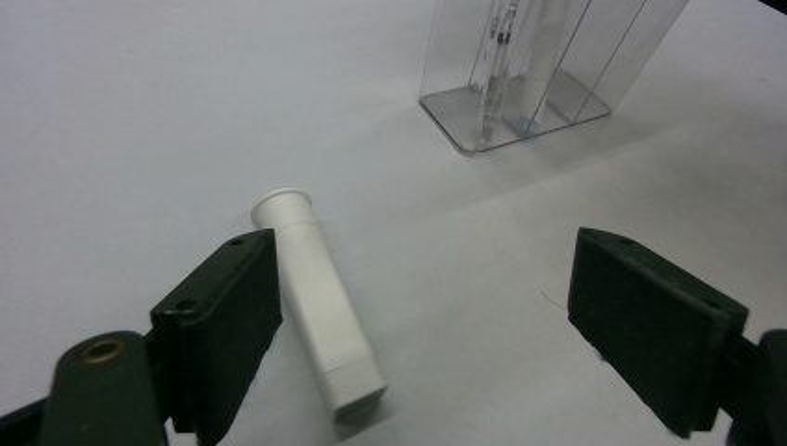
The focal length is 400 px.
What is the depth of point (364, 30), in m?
0.31
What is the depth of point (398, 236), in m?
0.19
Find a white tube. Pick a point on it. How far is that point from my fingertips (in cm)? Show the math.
Where the fingertips would meet: pixel (427, 250), depth ~ 11.4 cm
White tube: pixel (351, 380), depth ~ 13.0 cm
Forward = object depth - fingertip depth = 13.0 - 11.4 = 1.6 cm
Right of the fingertips ~ -2.3 cm
Down from the fingertips ~ 4.3 cm
Total distance = sqrt(forward**2 + right**2 + down**2) = sqrt(1.6**2 + (-2.3)**2 + 4.3**2) = 5.1 cm
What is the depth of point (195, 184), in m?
0.20
